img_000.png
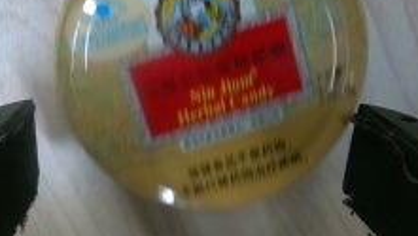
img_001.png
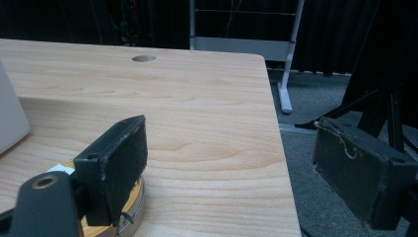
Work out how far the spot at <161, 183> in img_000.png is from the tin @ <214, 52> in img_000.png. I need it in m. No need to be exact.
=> 0.03 metres
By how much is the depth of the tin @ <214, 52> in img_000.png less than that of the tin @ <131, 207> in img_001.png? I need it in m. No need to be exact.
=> 0.04 metres
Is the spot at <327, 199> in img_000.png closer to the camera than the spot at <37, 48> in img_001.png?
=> yes
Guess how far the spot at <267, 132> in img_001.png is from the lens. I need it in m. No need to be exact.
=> 0.23 metres
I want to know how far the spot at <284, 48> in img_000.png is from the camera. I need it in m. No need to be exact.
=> 0.09 metres
